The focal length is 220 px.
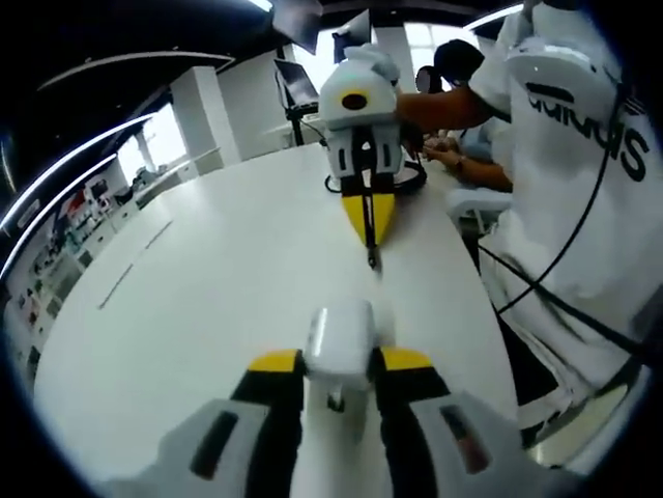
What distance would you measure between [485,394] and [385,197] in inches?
7.31

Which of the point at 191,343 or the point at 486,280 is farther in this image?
the point at 486,280

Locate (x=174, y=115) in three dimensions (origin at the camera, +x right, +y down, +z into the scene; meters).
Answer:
(-3.773, -3.092, 3.343)

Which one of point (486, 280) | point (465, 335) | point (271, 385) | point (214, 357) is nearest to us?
point (271, 385)

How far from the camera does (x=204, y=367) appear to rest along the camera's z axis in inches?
5.38

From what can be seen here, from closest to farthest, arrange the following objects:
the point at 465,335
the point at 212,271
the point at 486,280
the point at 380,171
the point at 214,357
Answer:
the point at 465,335 < the point at 214,357 < the point at 380,171 < the point at 212,271 < the point at 486,280

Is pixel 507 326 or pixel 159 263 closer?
pixel 507 326

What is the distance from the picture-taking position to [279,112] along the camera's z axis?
404.8 cm

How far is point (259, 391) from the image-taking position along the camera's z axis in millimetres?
67

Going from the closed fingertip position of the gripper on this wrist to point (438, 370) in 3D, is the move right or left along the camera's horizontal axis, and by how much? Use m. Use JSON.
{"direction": "right", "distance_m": 0.067}

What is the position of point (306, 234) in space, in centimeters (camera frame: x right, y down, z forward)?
(-3.5, -1.5, 25.7)

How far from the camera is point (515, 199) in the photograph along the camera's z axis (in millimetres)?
267

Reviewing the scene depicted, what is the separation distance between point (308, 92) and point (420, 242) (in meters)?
0.941

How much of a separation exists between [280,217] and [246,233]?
0.055 meters

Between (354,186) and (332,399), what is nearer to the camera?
(332,399)

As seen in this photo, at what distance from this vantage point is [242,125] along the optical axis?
4234 mm

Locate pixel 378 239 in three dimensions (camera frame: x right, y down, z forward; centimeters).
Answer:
(4.1, -0.8, 20.7)

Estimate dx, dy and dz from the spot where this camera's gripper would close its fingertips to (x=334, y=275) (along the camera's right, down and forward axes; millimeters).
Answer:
(1, -25, 72)

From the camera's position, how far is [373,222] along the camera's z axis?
20.9cm

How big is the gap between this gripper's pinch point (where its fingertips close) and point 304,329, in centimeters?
4.1

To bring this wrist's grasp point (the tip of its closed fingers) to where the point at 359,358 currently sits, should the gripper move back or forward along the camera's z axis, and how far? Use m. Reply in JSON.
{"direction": "back", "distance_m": 0.031}

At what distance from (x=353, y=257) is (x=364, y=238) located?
0.070 feet

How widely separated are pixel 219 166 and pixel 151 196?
1503mm

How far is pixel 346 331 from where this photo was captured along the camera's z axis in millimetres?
106

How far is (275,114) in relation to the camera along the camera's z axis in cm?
408.0

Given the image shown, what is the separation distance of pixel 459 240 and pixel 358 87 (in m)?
0.177

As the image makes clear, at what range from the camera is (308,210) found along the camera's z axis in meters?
0.307
